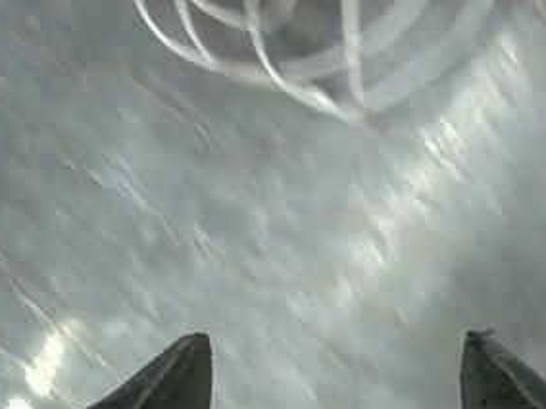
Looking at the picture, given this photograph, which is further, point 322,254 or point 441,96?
point 322,254

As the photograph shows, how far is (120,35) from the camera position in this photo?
250 millimetres

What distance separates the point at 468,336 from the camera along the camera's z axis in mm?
154

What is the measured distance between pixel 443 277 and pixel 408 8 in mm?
72

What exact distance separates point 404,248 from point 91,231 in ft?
0.373

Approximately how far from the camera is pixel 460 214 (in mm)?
195

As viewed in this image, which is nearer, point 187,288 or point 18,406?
point 187,288

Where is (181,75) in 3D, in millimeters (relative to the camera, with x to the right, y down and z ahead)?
(-27, -39, 239)

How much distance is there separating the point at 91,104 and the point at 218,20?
0.056m

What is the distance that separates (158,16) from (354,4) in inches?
2.64

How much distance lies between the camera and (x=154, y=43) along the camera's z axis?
0.243 meters

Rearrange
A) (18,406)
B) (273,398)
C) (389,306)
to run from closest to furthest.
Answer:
(389,306) < (273,398) < (18,406)

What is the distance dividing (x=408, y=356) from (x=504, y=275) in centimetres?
3.6

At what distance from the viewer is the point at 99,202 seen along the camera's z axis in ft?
0.852

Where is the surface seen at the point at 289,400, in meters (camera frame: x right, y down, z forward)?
(0.005, 0.060, 0.225)

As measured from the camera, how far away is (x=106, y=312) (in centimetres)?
26.1

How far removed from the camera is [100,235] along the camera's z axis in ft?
0.853

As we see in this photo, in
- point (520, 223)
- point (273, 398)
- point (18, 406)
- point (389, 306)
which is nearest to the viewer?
point (520, 223)

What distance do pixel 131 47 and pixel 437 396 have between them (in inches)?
5.66

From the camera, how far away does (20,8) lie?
0.272 meters

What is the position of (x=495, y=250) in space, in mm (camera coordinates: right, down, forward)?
(58, 12, 190)

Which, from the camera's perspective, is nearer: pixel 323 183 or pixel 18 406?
pixel 323 183

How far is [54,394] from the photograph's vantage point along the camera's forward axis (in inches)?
10.91
